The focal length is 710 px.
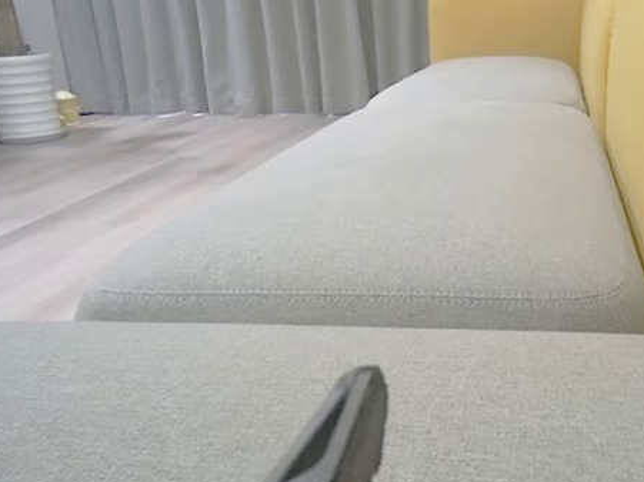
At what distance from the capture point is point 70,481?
0.337 metres

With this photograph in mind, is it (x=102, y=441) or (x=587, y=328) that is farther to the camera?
(x=587, y=328)

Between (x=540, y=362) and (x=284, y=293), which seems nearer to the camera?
(x=540, y=362)

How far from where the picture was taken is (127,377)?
17.20 inches

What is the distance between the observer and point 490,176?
2.855 feet

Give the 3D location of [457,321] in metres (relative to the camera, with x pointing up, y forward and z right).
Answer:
(-0.070, 0.617, 0.117)

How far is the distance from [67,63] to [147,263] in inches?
152.63

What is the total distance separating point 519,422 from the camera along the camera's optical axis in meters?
0.328

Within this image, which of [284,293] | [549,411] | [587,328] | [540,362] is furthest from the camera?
[284,293]

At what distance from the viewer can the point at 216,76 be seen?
13.532ft

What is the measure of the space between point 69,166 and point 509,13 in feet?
5.818

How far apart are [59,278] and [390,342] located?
58.62 inches

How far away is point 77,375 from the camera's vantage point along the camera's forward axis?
1.463ft

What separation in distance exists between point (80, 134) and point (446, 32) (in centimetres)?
184.7

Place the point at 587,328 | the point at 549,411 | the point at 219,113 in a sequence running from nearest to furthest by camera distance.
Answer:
the point at 549,411 → the point at 587,328 → the point at 219,113

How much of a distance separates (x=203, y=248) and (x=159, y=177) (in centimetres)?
206.7

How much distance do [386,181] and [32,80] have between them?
311.0 centimetres

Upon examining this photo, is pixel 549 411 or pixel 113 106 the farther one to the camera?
pixel 113 106

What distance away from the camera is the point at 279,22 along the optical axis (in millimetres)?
3941

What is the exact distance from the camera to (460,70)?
2.298 m

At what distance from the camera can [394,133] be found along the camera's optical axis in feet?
3.829

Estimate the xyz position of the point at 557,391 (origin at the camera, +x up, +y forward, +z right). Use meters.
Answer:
(-0.079, 0.354, 0.122)

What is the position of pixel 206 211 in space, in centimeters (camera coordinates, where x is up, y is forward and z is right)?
(2.9, 84.7, -12.1)
